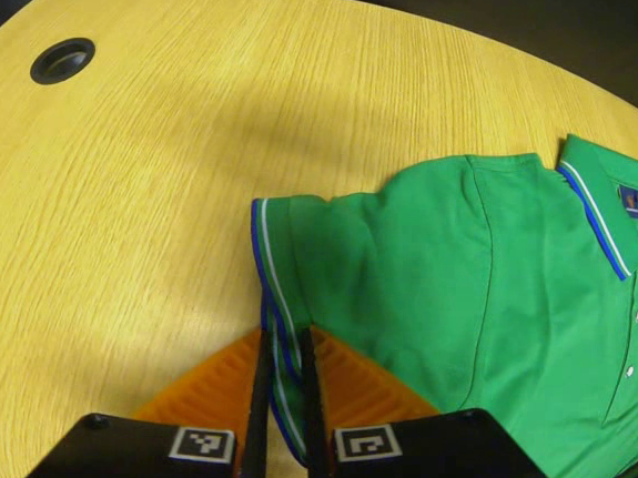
Query: what is distance of the spot at pixel (316, 58) to the camera
Result: About 21 cm
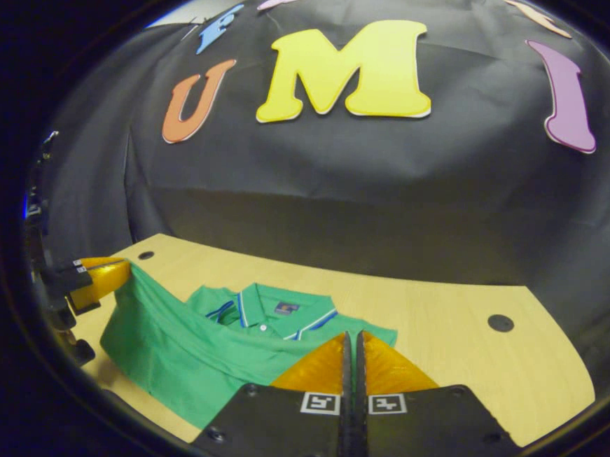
Query: what is distance of the spot at pixel (484, 93) to the camera
Result: About 22 cm
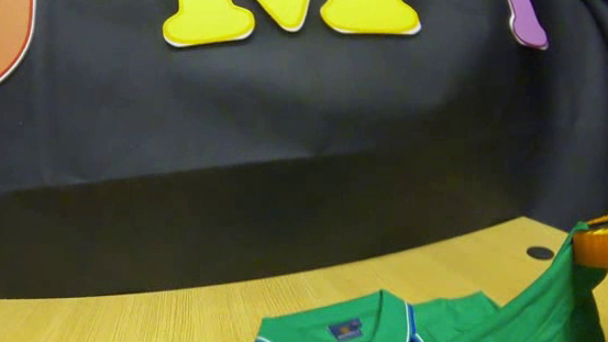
Query: what is distance of the spot at pixel (385, 158) to the camera
Result: About 46 cm
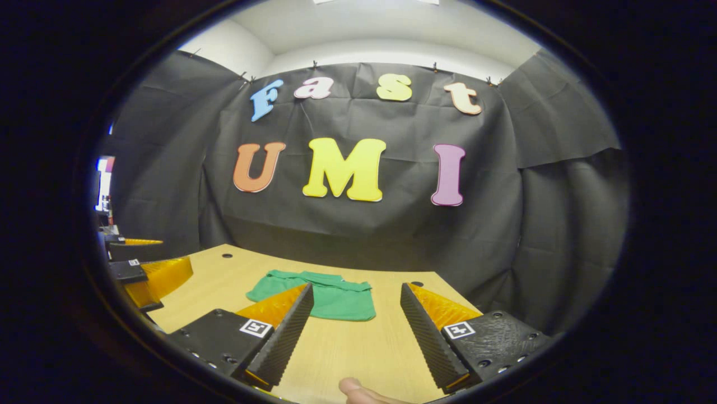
Query: what is distance of the spot at pixel (424, 211) to the camera
Result: About 73 cm
